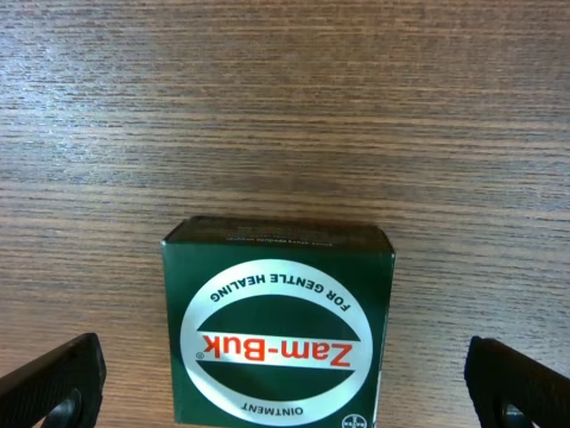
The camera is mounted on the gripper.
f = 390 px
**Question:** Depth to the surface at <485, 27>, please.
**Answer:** Approx. 111 mm

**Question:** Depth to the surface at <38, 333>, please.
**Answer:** Approx. 150 mm

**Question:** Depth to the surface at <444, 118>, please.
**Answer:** Approx. 118 mm

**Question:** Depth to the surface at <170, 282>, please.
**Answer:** Approx. 109 mm

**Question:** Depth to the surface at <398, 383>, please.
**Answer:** Approx. 144 mm

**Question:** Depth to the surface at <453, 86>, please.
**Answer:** Approx. 116 mm

